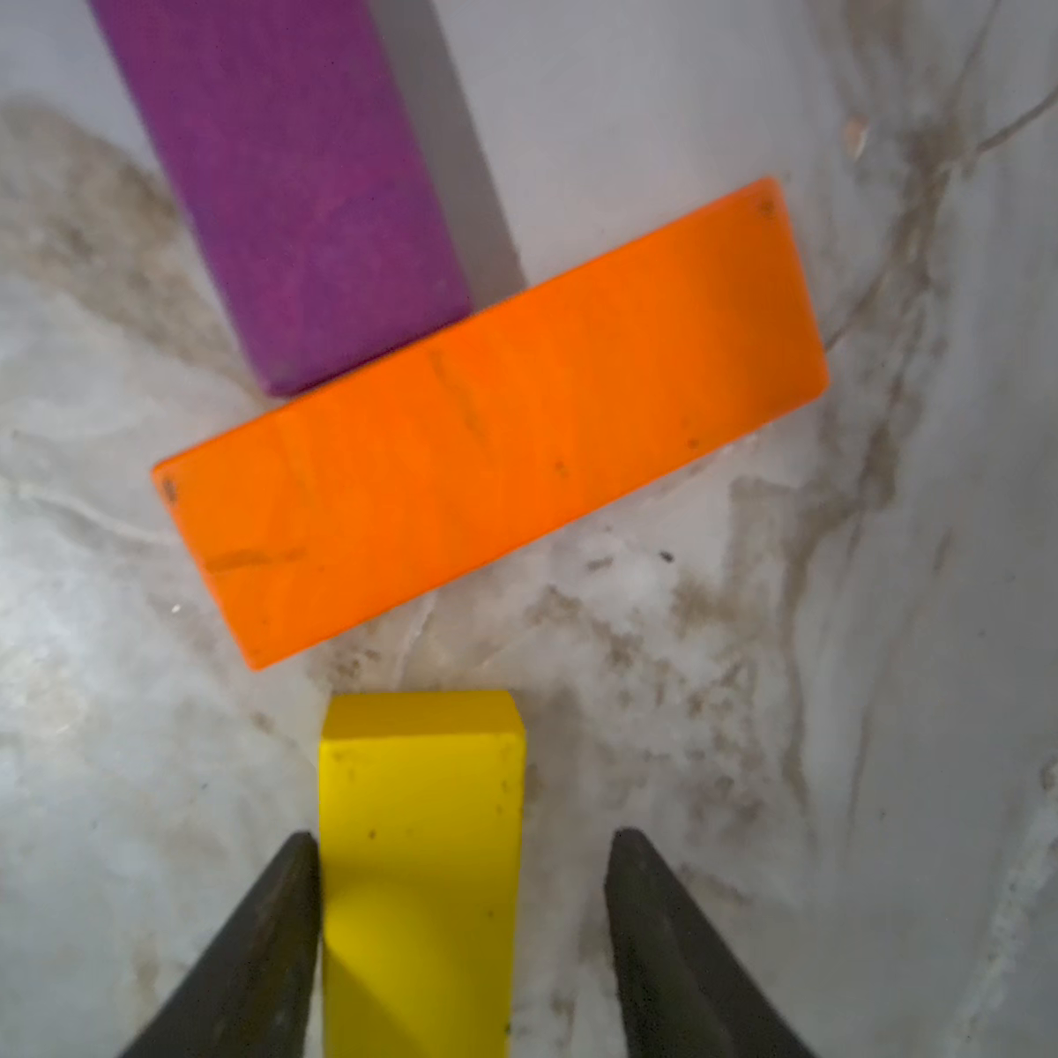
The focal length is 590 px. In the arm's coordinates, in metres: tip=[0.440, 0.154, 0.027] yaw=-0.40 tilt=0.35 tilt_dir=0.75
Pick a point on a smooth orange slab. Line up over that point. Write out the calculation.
Smooth orange slab: at (489, 421)
Going straight down, the gripper lands at: (471, 863)
Offset right in the image ≈ 0.001 m
Offset up in the image ≈ 0.065 m
Image right, in the arm's axes = (cos(yaw), sin(yaw)) = (cos(-0.40), sin(-0.40)) = (0.921, -0.389)
Image up, in the arm's axes = (-sin(yaw), cos(yaw)) = (0.389, 0.921)
Move = offset right × image right + offset up × image up = 0.001 × (0.921, -0.389) + 0.065 × (0.389, 0.921) = (0.026, 0.059) m
Target = tip + move = (0.440, 0.154) + (0.026, 0.059) = (0.466, 0.213) m
Distance to move = √(0.026² + 0.059²) = 0.064 m
Lined up already (within 0.02 m)? 0.064 ≥ 0.02, so no
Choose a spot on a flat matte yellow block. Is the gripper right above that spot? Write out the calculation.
Flat matte yellow block: at (420, 825)
Going straight down, the gripper lands at: (471, 863)
Offset right in the image ≈ -0.009 m
Offset up in the image ≈ 0.013 m
Image right, in the arm's axes = (cos(yaw), sin(yaw)) = (cos(-0.40), sin(-0.40)) = (0.921, -0.389)
Image up, in the arm's axes = (-sin(yaw), cos(yaw)) = (0.389, 0.921)
Move = offset right × image right + offset up × image up = -0.009 × (0.921, -0.389) + 0.013 × (0.389, 0.921) = (-0.003, 0.015) m
Target = tip + move = (0.440, 0.154) + (-0.003, 0.015) = (0.437, 0.169) m
Distance to move = √((-0.003)² + 0.015²) = 0.015 m
Lined up (within 0.02 m)? 0.015 < 0.02, so yes
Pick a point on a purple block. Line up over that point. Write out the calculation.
Purple block: at (293, 183)
Going straight down, the gripper lands at: (471, 863)
Offset right in the image ≈ -0.023 m
Offset up in the image ≈ 0.091 m
Image right, in the arm's axes = (cos(yaw), sin(yaw)) = (cos(-0.40), sin(-0.40)) = (0.921, -0.389)
Image up, in the arm's axes = (-sin(yaw), cos(yaw)) = (0.389, 0.921)
Move = offset right × image right + offset up × image up = -0.023 × (0.921, -0.389) + 0.091 × (0.389, 0.921) = (0.014, 0.093) m
Target = tip + move = (0.440, 0.154) + (0.014, 0.093) = (0.454, 0.247) m
Distance to move = √(0.014² + 0.093²) = 0.094 m
Lined up already (within 0.02 m)? 0.094 ≥ 0.02, so no
